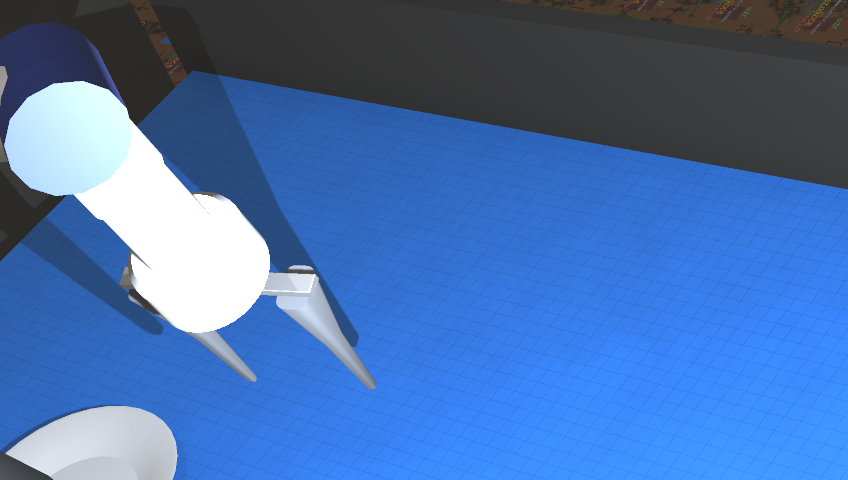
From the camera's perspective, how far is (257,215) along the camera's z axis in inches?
77.78

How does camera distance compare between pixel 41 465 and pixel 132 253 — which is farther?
pixel 41 465

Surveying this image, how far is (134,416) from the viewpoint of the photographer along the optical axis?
1.793 m

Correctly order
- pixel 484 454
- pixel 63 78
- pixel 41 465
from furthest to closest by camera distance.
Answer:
pixel 41 465 > pixel 484 454 > pixel 63 78

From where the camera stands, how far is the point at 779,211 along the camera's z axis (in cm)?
173.3

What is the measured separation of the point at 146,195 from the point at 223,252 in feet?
0.238

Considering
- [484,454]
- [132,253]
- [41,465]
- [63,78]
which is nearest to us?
[63,78]

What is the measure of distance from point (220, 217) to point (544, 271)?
618 mm

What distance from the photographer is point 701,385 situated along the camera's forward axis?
161.9cm

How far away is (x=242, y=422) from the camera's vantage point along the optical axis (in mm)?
1769

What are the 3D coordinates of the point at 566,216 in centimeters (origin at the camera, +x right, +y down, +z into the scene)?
(11.4, -1.9, 182.1)

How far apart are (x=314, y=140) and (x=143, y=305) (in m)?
0.795

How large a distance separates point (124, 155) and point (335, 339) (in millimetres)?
222

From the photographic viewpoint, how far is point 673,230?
69.31 inches

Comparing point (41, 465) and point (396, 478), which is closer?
point (396, 478)

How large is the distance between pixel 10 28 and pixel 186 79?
0.177 meters

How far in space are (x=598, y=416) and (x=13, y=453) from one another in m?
0.487

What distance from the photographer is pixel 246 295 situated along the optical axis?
1.196 meters

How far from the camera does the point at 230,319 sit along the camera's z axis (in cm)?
120.0

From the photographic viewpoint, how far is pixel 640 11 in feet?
11.494

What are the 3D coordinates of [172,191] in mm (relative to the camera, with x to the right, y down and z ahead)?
(-126, -24, 1145)

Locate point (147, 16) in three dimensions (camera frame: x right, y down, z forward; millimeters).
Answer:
(-491, -397, 4043)
